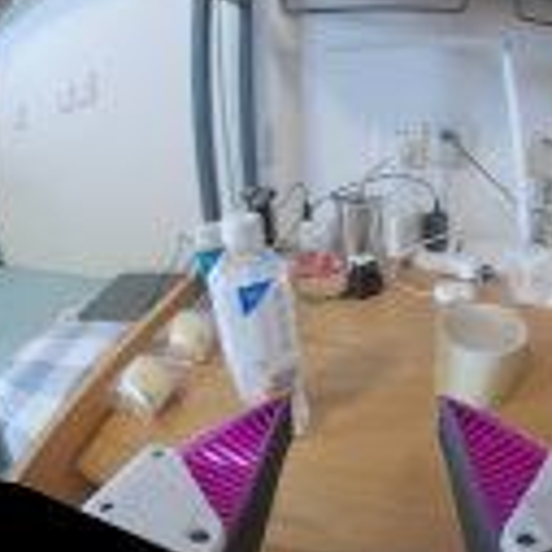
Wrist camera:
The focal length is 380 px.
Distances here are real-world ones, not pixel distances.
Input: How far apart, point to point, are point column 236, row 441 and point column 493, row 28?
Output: The actual distance between point column 236, row 441 and point column 493, row 28 is close to 0.723 metres.
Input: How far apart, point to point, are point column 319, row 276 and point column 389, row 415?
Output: The actual distance between point column 319, row 276 and point column 389, row 415 is close to 0.330 metres.
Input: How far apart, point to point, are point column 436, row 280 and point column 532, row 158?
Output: The actual distance between point column 436, row 280 and point column 532, row 158 is close to 0.279 metres.
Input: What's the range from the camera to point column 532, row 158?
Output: The estimated depth of point column 532, row 158 from the camera is 0.521 metres.
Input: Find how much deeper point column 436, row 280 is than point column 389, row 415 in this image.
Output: The range offset of point column 436, row 280 beyond point column 389, row 415 is 0.232 metres.
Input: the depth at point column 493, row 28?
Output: In camera coordinates, point column 493, row 28 has a depth of 0.483 metres.
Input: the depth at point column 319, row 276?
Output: The distance from the camera to point column 319, row 276 is 0.663 metres.
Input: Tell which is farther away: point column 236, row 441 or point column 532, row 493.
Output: Ranking point column 236, row 441 and point column 532, row 493 by depth, the farther comes out as point column 236, row 441.
